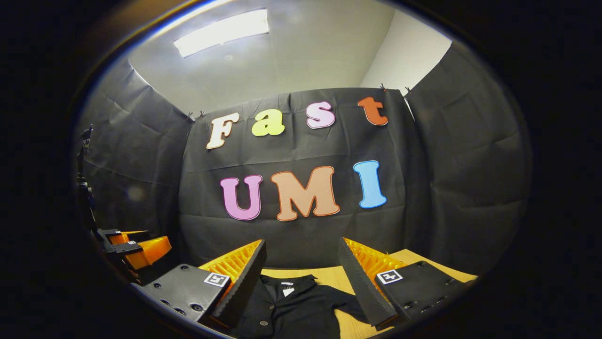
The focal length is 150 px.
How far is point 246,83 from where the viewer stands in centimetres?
168.6

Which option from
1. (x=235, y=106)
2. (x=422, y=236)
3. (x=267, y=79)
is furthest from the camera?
(x=267, y=79)

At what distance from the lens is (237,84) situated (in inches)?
65.96

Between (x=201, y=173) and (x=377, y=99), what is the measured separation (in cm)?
146.3

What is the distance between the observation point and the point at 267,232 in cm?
80.7

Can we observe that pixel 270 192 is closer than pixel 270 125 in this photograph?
Yes

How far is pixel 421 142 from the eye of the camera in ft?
2.627

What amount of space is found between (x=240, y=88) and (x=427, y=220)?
106.33 inches

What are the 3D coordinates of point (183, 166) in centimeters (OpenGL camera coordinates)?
(-91.3, 16.4, -98.9)

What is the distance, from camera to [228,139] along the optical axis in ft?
3.227

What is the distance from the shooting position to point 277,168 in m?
0.881

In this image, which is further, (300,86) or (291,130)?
(300,86)

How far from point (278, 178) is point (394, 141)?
2.565ft

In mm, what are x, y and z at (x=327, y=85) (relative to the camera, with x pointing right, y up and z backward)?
(462, 1686, -1870)

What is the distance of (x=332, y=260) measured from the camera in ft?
2.371

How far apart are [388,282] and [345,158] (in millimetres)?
849

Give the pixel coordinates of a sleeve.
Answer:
[348,304]

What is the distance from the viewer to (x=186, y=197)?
922 millimetres
